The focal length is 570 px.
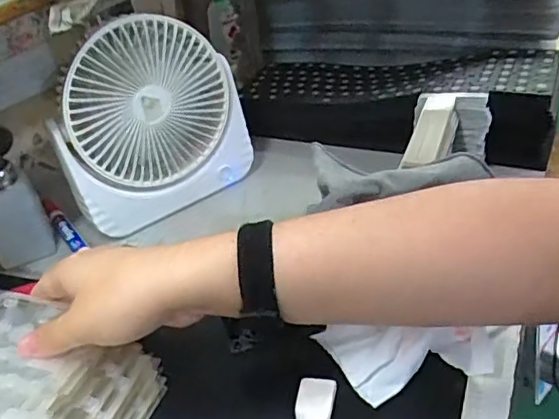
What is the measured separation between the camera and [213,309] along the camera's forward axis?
0.358m

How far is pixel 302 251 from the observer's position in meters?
0.331

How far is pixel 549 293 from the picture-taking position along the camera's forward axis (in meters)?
0.321

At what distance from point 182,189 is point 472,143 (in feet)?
1.025

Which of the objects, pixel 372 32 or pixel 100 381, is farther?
pixel 372 32

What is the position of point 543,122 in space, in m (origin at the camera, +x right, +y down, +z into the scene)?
(0.269, -0.088, 0.567)

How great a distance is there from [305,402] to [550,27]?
0.594 metres

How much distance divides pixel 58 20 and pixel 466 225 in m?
0.359

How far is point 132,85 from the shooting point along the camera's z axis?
0.548m

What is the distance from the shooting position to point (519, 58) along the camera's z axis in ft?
2.097

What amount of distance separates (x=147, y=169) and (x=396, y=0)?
42.0 cm

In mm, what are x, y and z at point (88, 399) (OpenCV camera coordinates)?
(-128, 127, 384)

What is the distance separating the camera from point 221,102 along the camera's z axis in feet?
1.999

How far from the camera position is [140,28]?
1.733 ft

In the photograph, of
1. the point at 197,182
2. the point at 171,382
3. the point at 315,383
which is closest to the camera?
the point at 315,383

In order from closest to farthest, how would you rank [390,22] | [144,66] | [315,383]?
[315,383], [144,66], [390,22]

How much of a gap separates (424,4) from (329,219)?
0.516 m

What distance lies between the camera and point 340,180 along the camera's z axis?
1.469 feet

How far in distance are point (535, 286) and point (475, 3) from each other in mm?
526

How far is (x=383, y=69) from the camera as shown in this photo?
29.00 inches

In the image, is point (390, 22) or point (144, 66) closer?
point (144, 66)

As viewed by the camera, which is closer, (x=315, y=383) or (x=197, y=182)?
(x=315, y=383)

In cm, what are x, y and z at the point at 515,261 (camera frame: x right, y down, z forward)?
(13.4, 3.0, 31.8)
